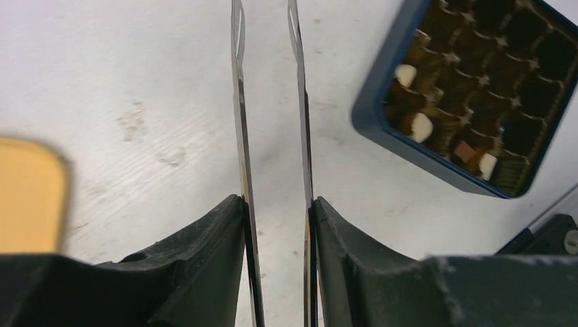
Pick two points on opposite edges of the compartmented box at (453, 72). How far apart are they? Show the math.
Actual size ~ 19.5 cm
Edge pixels: (385, 40), (559, 121)
Size in pixels = sqrt((559 - 385)**2 + (121 - 40)**2) = 192 px
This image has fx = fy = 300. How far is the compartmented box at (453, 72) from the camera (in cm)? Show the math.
Distance = focal length * actual size / size in pixels = 300 * 19.5 / 192 = 30.5 cm
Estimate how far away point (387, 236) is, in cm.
32.5
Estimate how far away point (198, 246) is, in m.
0.081
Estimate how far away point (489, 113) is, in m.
0.308
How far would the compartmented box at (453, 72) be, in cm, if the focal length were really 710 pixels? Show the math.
Distance = focal length * actual size / size in pixels = 710 * 19.5 / 192 = 72.1 cm
